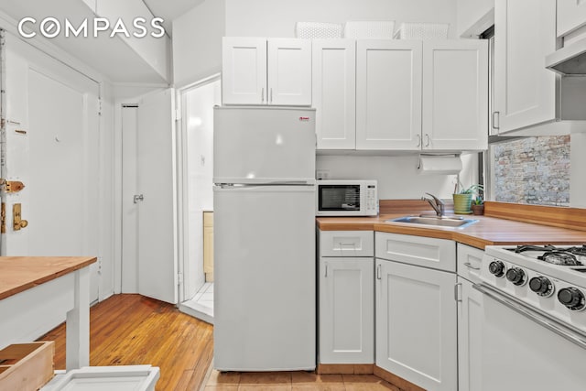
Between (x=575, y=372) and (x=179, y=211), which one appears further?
(x=179, y=211)

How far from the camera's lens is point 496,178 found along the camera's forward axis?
2.59m

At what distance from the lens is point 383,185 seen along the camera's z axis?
2.79 meters

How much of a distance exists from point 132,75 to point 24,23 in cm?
104

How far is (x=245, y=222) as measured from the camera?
206cm

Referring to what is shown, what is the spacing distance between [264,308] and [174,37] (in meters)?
2.49

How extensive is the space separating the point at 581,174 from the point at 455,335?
1041 mm

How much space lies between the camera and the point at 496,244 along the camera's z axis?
138cm

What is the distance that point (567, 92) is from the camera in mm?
1358

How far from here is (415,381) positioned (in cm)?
184

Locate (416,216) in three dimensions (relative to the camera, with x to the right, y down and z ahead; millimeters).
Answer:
(917, 157, 2590)

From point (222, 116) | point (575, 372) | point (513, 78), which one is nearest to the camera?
point (575, 372)

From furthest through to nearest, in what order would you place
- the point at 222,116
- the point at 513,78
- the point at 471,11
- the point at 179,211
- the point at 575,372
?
the point at 179,211 > the point at 471,11 > the point at 222,116 > the point at 513,78 > the point at 575,372

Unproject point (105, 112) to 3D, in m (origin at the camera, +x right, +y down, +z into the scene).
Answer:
(-1.81, -0.80, 3.36)

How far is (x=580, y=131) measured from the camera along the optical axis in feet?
5.53

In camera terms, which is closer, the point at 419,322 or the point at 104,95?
the point at 419,322

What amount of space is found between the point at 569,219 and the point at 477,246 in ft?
2.36

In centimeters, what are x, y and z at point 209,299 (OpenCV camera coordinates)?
(-82, 103, 342)

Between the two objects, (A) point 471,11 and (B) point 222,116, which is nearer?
(B) point 222,116

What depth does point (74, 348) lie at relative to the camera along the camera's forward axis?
1.06 m

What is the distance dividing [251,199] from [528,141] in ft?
5.99

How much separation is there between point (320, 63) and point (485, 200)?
63.6 inches

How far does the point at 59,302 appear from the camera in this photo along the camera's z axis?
1002mm
